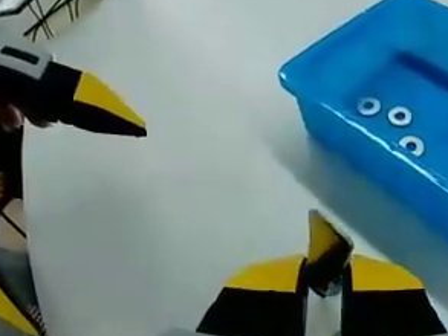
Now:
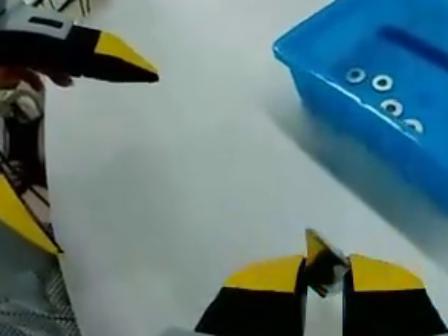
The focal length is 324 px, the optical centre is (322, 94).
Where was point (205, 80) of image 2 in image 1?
[198, 104]
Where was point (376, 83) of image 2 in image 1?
[393, 116]
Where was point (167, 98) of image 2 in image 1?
[159, 126]
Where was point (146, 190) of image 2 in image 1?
[131, 228]
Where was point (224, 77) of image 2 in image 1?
[218, 101]
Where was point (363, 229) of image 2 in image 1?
hidden
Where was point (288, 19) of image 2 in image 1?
[290, 37]
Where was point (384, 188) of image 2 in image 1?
[405, 238]
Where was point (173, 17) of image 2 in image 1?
[163, 30]
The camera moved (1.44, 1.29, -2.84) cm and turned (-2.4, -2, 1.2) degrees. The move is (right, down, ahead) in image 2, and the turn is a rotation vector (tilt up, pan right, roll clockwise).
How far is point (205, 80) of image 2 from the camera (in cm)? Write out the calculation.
Match in image 1: (198, 104)
Lens distortion: too large to triangulate
Depth ~ 28.7 cm
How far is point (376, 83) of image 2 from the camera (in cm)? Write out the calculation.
Match in image 1: (393, 116)
Lens distortion: small
Corrected for the turn = (393, 116) rotated by (2.4, 2, -1.2) degrees = (405, 101)
Disparity in x = 405 - 376 = 29 px
Pixels from centre = 405 - 322 = 83 px
Depth = (focal length * move right - pixels from centre * move ahead) / disparity = (324 * 1.44 - 83 * (-2.84)) / 29 = (466.56 - (-235.72)) / 29 = 702.28 / 29 = 24.2 cm
